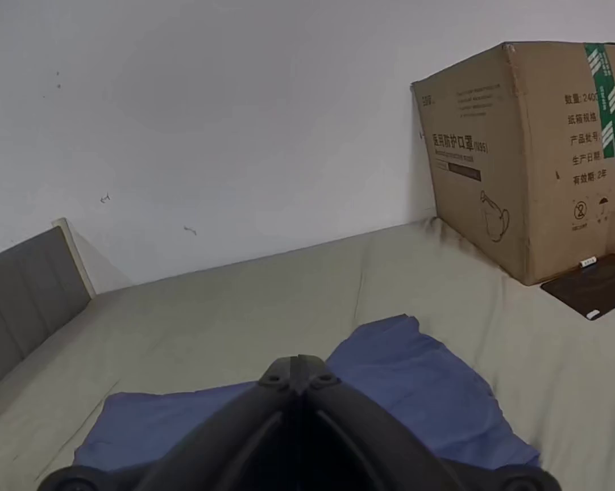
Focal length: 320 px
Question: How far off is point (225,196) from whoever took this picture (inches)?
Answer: It's 45.2 in away.

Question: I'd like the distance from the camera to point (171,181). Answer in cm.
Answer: Point (171,181) sits about 113.1 cm away.

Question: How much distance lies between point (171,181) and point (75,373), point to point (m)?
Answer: roughly 0.756 m

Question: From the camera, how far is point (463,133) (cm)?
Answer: Roughly 75.2 cm from the viewpoint.

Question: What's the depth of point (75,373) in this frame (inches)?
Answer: Point (75,373) sits about 25.9 in away.

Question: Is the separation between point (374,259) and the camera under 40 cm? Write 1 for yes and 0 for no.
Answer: 0

